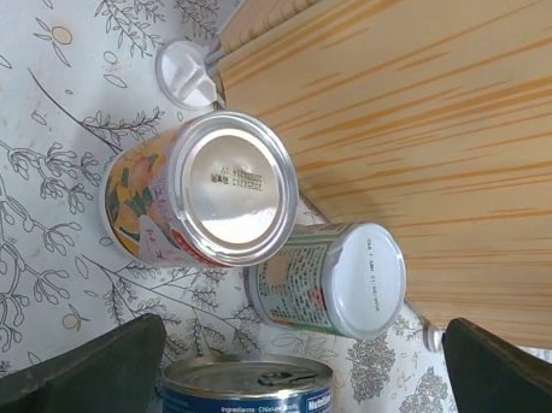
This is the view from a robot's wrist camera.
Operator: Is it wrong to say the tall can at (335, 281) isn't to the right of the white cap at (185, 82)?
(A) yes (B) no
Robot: (A) yes
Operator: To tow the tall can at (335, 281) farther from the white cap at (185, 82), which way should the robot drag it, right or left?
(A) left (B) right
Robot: (B) right
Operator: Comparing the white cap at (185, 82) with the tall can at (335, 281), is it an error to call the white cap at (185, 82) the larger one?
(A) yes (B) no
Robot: (A) yes
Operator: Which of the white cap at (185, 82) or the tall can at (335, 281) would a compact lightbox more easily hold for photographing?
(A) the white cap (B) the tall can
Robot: (A) the white cap
